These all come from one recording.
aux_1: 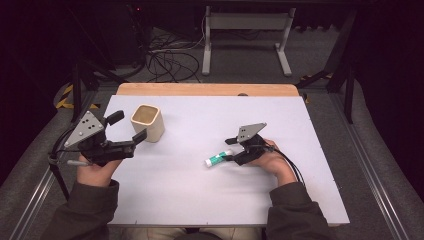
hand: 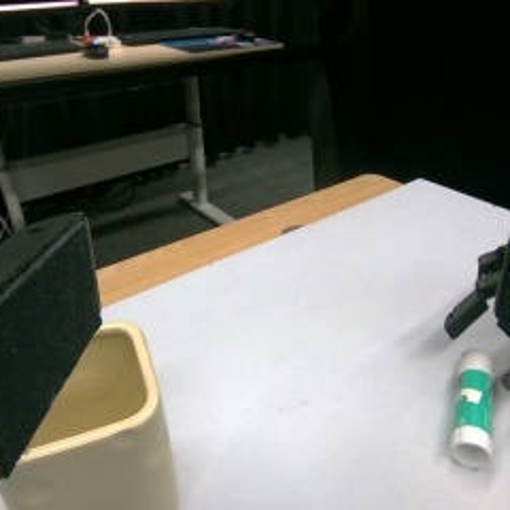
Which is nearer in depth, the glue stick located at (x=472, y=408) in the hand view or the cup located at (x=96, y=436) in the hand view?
The cup

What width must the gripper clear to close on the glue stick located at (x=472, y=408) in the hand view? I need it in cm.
2.4 cm

